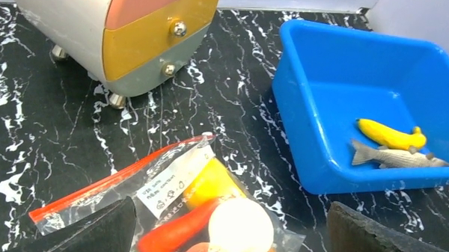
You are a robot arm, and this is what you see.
**camera to the zip-top bag located at (185, 232) distance pls
Reply in plain English.**
380 millimetres.

**Estimate the left/right move needed to align the gripper with the zip-top bag located at (185, 232). Reply in plain English.**
Roughly 56 millimetres to the left.

